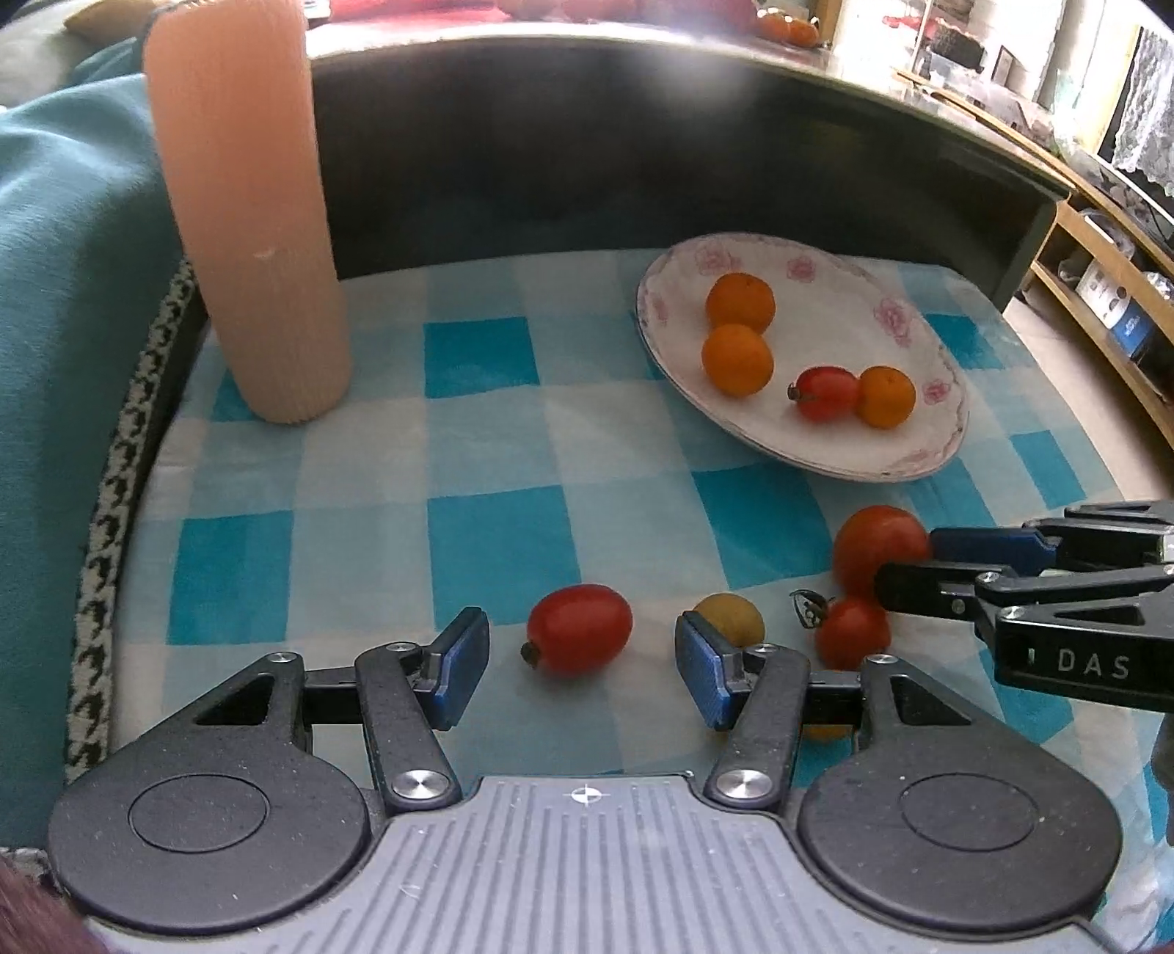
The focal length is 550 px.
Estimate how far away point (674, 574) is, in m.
0.20
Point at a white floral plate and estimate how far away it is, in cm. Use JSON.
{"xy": [910, 439], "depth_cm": 23.7}
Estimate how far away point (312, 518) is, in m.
0.20
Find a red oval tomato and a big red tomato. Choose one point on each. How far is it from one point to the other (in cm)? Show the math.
Red oval tomato: at (579, 638), depth ≈ 16.4 cm
Big red tomato: at (877, 547), depth ≈ 18.3 cm
Gap across the image ≈ 11.3 cm
Depth gap = 18.3 - 16.4 = 1.9 cm
Straight-line distance = √(gap across the image² + depth gap²) = √(11.3² + 1.9²) = 11.5 cm
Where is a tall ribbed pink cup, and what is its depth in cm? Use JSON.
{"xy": [245, 213], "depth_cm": 13.9}
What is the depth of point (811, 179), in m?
0.28
